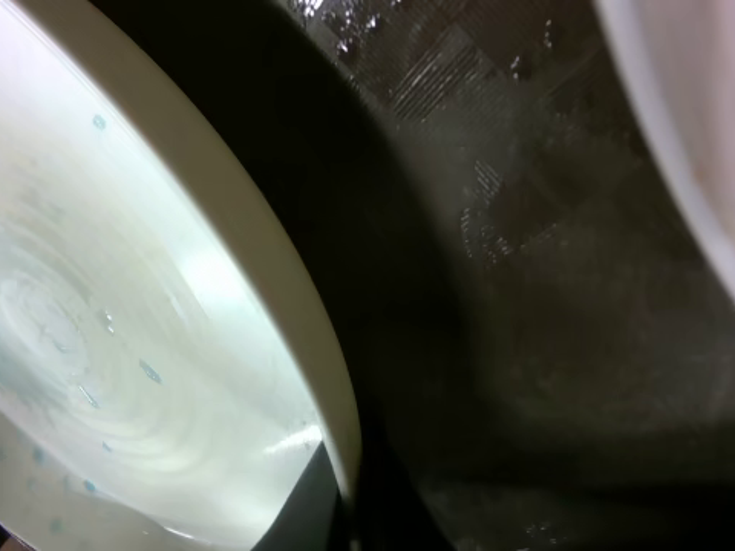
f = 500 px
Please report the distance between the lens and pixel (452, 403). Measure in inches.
Close to 3.4 inches.
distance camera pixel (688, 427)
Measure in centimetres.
Maybe 7.0 centimetres.
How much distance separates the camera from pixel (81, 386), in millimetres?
It's roughly 129 millimetres from the lens.
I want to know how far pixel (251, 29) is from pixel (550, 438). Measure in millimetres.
76 millimetres or so.
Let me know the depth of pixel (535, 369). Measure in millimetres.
76 millimetres.
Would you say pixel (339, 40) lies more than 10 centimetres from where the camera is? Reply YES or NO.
NO
